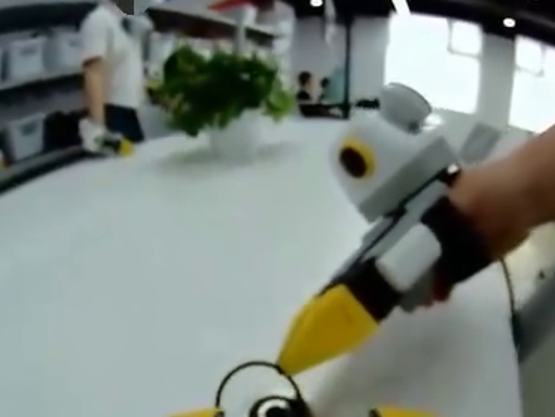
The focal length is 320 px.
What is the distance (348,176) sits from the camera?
21.0cm

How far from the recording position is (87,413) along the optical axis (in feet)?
0.499

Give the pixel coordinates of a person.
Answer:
(118, 48)

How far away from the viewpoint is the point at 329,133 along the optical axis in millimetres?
1273

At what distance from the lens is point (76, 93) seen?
85.68 inches

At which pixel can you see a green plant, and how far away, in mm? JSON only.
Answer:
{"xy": [222, 84], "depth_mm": 708}

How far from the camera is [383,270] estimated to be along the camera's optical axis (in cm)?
13.8

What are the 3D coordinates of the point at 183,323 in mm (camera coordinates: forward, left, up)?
(244, 80, -94)

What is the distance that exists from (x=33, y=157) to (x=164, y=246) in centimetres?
202.0

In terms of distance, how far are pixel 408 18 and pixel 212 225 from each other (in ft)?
17.297

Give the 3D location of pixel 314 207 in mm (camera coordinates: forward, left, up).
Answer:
(486, -57, 2)

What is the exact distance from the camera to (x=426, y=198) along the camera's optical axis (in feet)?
0.531

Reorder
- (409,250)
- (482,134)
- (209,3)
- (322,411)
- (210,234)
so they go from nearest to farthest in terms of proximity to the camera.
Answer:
(409,250), (322,411), (210,234), (482,134), (209,3)

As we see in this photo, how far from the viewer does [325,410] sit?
16.6cm

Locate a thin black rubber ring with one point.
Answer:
[258,379]

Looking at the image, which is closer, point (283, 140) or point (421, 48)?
point (283, 140)

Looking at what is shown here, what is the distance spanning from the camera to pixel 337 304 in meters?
0.135

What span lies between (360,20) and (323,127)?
4198mm

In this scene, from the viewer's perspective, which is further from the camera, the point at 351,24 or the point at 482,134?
the point at 351,24

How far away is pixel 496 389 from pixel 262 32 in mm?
4113
